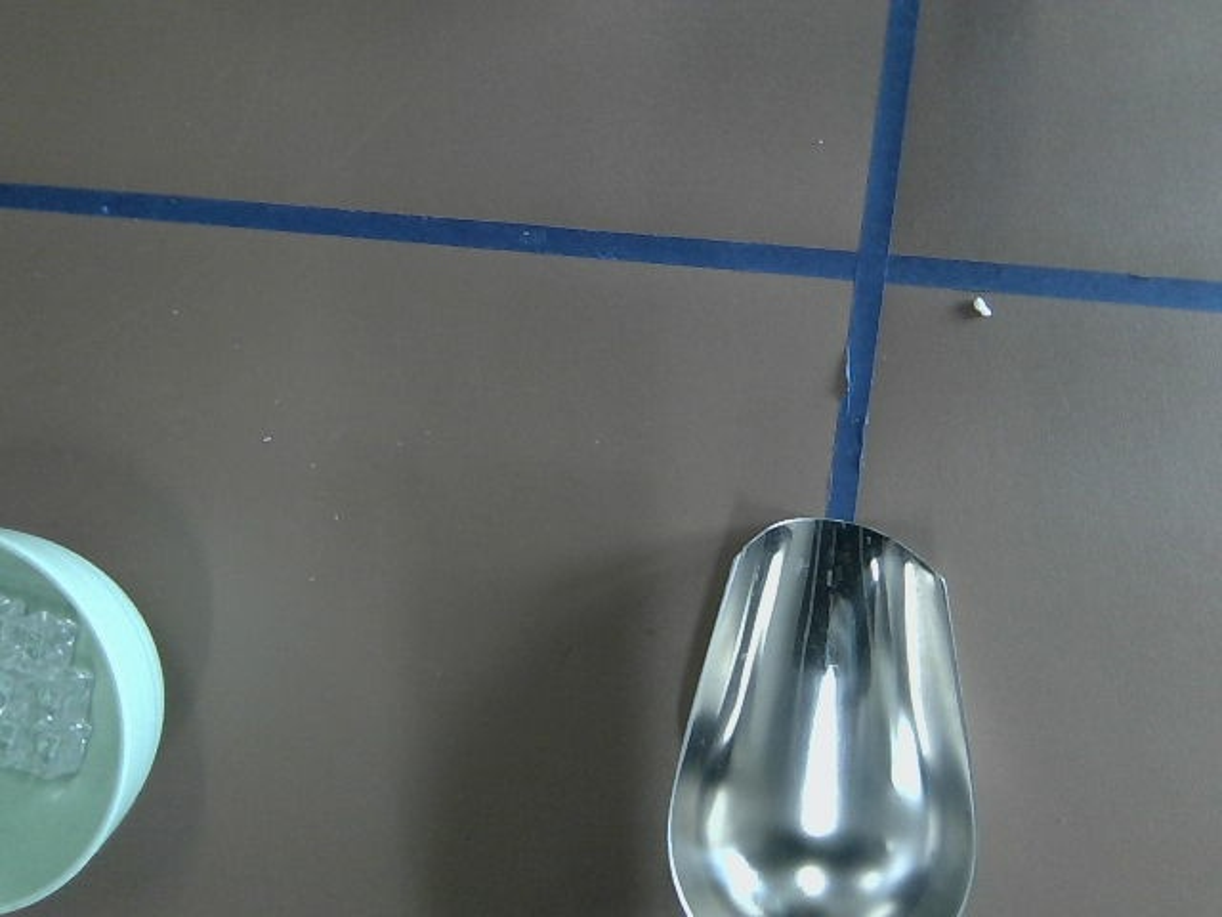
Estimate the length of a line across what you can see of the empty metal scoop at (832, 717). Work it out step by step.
Actual span ≈ 9.3 cm
Endpoints: (688, 717), (963, 717)
Span in pixels = 963 - 688 = 275 px
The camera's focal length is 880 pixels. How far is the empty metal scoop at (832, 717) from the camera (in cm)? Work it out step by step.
Distance = focal length · actual span / span in pixels = 880 · 9.3 / 275 = 29.8 cm
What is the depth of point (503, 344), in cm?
32.5
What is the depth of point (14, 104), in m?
0.342
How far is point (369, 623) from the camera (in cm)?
33.6
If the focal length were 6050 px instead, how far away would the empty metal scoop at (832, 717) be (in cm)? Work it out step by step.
Distance = focal length · actual span / span in pixels = 6050 · 9.3 / 275 = 204.6 cm
